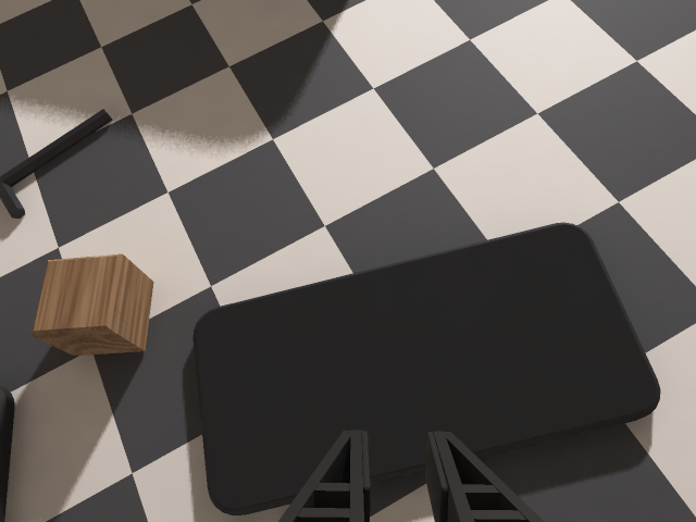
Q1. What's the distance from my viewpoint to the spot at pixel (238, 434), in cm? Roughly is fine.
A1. Approximately 20 centimetres.

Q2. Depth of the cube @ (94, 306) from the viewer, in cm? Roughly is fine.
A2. The cube @ (94, 306) sits about 21 centimetres away.

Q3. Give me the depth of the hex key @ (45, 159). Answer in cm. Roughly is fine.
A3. That's 27 centimetres.

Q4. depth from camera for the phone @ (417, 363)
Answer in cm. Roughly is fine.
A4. Its depth is about 21 centimetres.

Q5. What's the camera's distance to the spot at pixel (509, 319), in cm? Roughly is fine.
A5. 21 centimetres.

